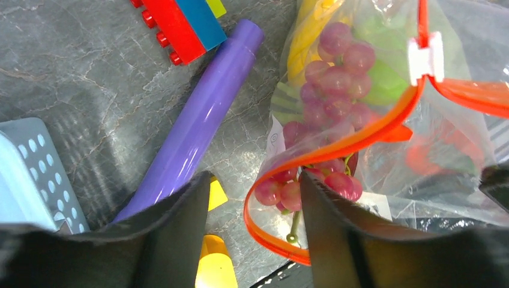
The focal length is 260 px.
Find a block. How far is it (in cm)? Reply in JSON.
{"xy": [163, 15], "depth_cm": 17.7}
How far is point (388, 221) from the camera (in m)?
0.080
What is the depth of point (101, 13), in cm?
18.9
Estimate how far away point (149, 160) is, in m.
0.226
